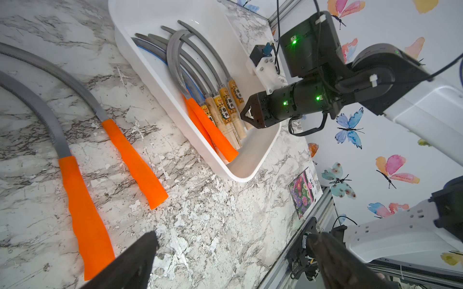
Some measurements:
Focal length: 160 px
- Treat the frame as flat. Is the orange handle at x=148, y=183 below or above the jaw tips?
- Above
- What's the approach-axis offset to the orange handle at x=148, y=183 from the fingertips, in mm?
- 141 millimetres
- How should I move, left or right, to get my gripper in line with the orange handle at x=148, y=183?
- Left
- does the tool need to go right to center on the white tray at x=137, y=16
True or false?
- False
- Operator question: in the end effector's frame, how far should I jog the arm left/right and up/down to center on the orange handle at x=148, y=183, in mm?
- Left by 133 millimetres, down by 74 millimetres
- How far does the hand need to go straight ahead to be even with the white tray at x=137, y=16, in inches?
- 11.8 inches
